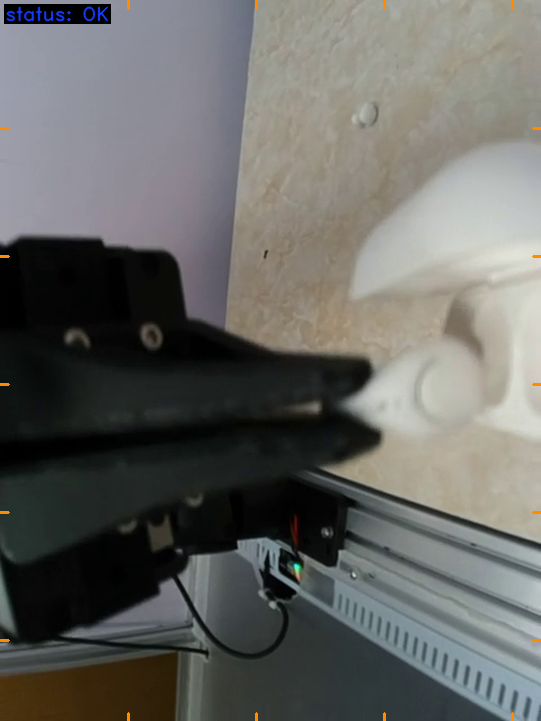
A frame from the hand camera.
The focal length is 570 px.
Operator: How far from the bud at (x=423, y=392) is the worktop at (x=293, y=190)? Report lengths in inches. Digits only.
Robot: 22.6
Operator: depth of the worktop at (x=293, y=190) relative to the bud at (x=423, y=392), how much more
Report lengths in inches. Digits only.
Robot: 21.2
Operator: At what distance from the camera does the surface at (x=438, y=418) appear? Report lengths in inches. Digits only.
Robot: 3.4
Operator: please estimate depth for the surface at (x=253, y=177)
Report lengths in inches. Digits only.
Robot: 27.7
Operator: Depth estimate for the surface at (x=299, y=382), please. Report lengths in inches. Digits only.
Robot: 3.5
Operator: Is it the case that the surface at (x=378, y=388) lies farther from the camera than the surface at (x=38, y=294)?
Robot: no
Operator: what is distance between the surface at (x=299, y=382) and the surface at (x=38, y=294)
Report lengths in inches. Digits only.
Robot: 3.3
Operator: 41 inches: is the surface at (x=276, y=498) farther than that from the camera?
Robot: no
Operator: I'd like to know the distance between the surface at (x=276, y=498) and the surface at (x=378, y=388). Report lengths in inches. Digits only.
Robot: 19.5
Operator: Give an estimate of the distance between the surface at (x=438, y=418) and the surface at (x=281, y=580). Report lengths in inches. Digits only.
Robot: 22.2
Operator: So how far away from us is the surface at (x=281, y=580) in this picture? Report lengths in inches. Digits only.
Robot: 23.8
